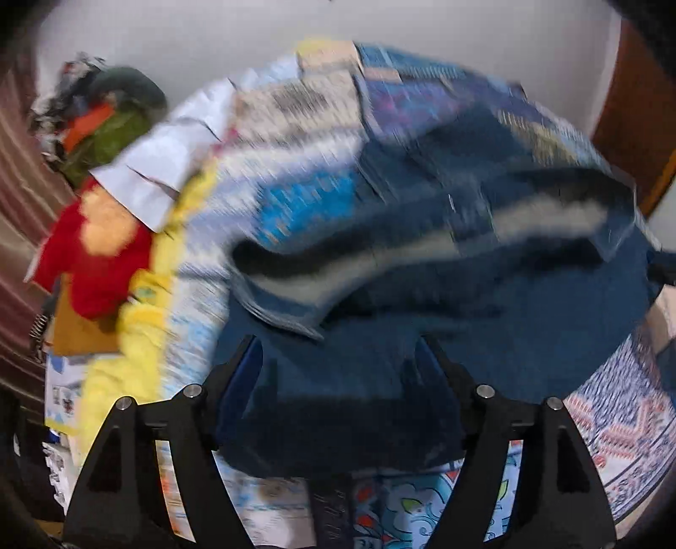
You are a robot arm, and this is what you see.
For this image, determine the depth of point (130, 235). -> approx. 290 mm
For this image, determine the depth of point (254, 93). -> approx. 401 mm
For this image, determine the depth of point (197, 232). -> approx. 245 mm
